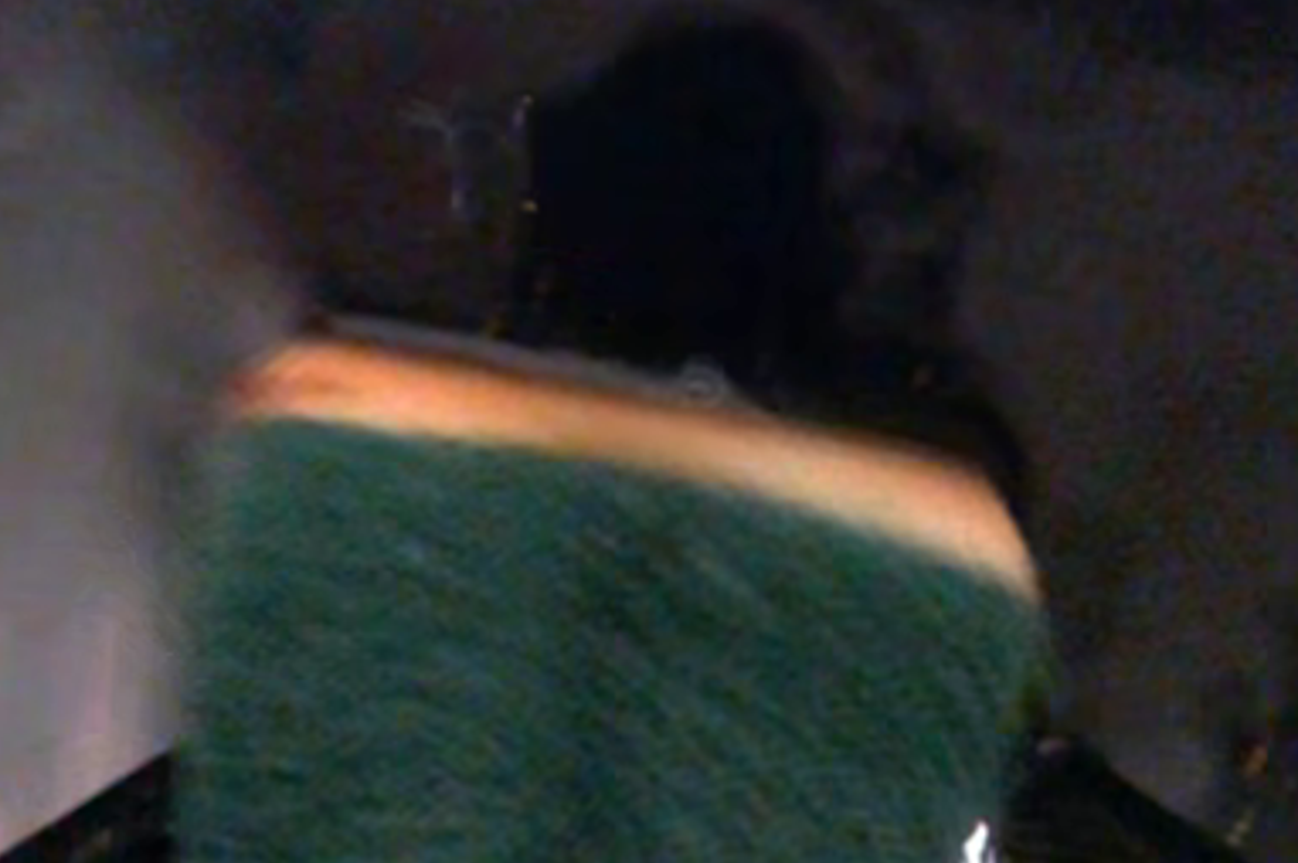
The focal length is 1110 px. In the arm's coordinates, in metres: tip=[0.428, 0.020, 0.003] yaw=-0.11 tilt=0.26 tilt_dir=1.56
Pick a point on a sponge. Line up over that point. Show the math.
Sponge: at (599, 698)
Where the gripper would land: (612, 813)
Error right in the image: about 0.000 m
Error up in the image: about 0.016 m
Image right, in the arm's axes = (cos(yaw), sin(yaw)) = (cos(-0.11), sin(-0.11)) = (0.994, -0.110)
Image up, in the arm's axes = (-sin(yaw), cos(yaw)) = (0.110, 0.994)
Move = error right * image right + error up * image up = 0.000 * (0.994, -0.110) + 0.016 * (0.110, 0.994) = (0.002, 0.016) m
New position = tip + move = (0.428, 0.020) + (0.002, 0.016) = (0.430, 0.036) m
Distance to move = sqrt(0.002^2 + 0.016^2) = 0.016 m
Lined up before the move (within 0.02 m)? 0.016 < 0.02, so yes
